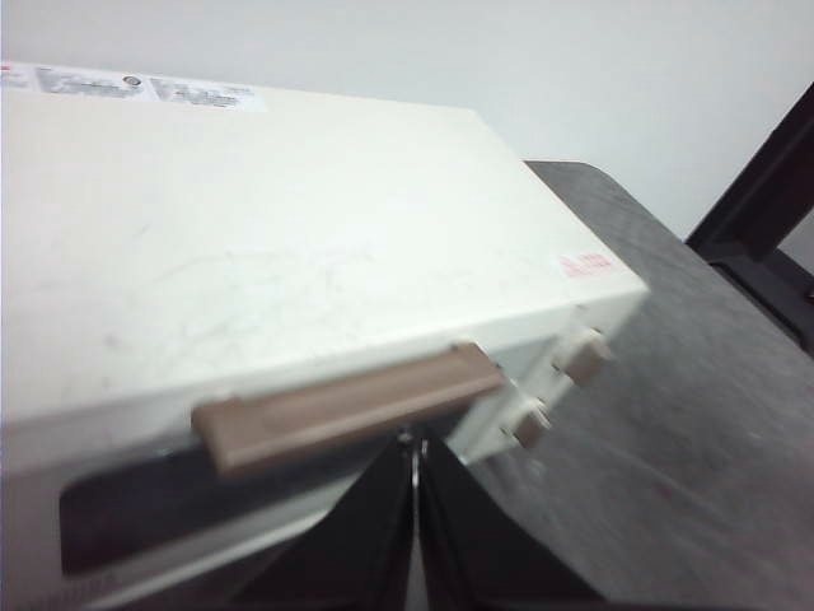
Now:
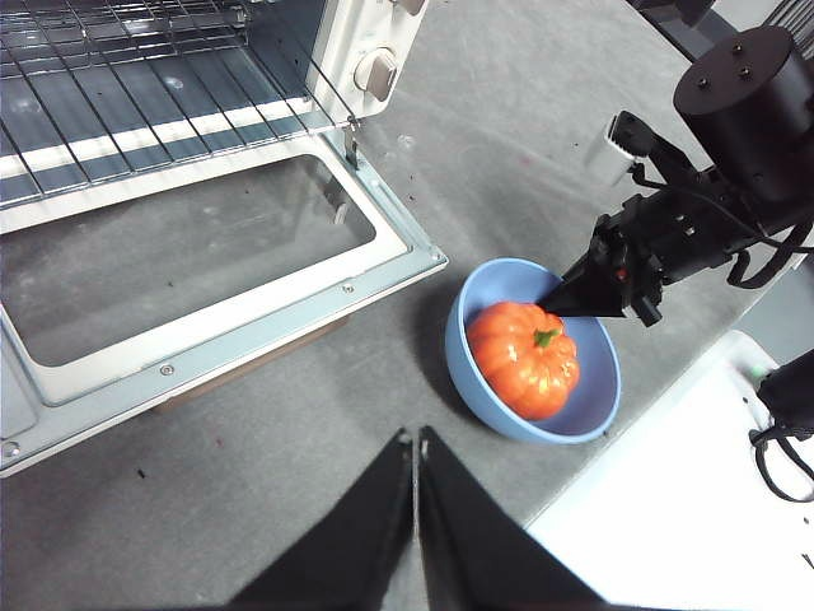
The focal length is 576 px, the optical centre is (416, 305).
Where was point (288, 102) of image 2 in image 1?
hidden
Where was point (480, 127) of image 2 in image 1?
[611, 449]
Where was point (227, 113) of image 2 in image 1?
hidden
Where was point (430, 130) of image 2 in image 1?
[561, 453]
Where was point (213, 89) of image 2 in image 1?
hidden
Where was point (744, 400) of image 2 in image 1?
out of view
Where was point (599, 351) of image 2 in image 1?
out of view
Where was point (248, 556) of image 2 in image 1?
out of view
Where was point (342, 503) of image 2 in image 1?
on the gripper
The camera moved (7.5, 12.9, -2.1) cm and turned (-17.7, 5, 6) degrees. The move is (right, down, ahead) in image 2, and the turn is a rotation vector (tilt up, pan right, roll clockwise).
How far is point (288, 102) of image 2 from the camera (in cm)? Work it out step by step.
Match in image 1: hidden, so can't triangulate
Estimated depth ≈ 43.6 cm
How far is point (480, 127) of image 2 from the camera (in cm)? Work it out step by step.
Match in image 1: (611, 449)
Lens distortion: small
Without the rotation = (611, 449) rotated by (17.7, -5, -6) degrees = (557, 250)
Parallax in y = 250 - 127 = 123 px
Pixels from centre = 250 - 305 = -55 px
Depth = (focal length · move down - pixels from centre · move ahead) / parallax = (576 · 12.9 - (-55) · (-2.1)) / 123 = (7430.4 - 115.5) / 123 = 7314.9 / 123 = 59.5 cm
